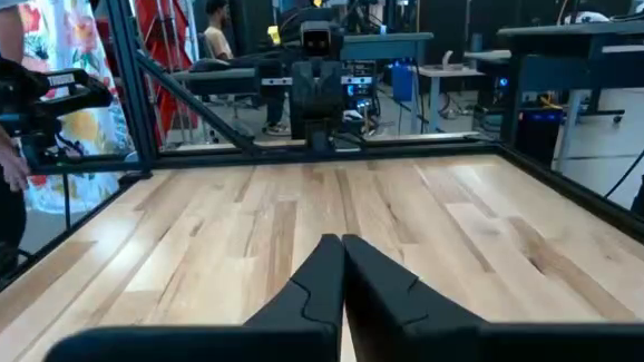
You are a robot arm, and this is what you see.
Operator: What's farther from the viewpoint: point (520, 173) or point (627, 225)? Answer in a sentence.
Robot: Point (520, 173) is further away.
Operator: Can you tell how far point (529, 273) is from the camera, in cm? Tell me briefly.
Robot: 37.7 cm.
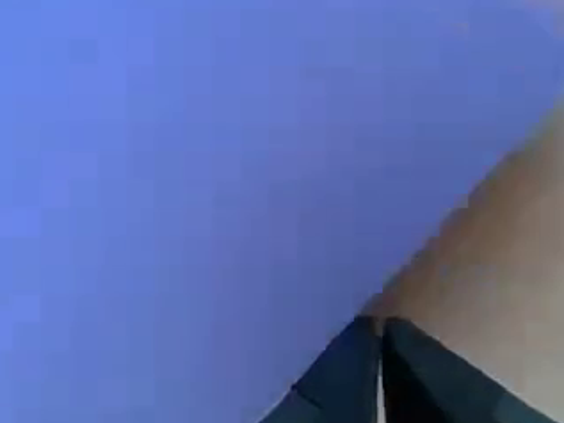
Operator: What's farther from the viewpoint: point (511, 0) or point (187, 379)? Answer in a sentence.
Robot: Point (187, 379) is further away.
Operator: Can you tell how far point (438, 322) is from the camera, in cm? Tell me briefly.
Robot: 11.1 cm.
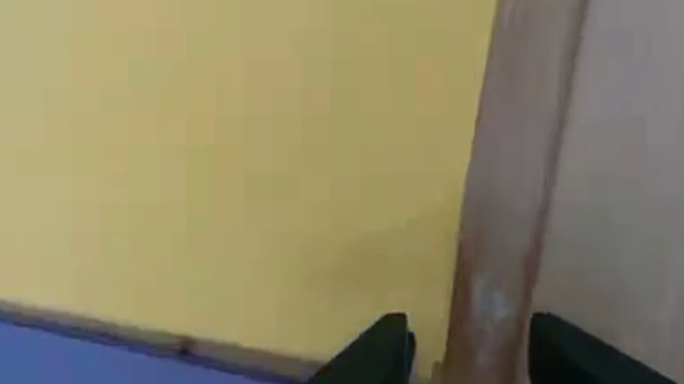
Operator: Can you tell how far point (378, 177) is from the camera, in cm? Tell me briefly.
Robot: 11.9 cm.
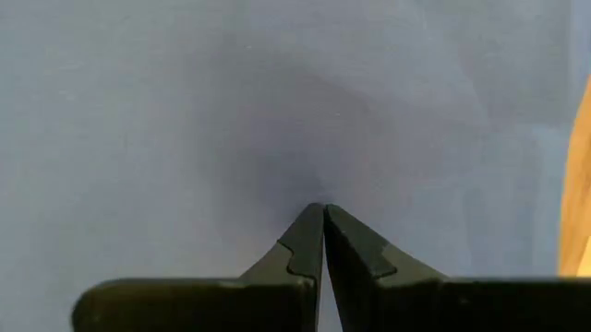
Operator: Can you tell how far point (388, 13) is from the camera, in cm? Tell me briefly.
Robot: 9.3 cm.
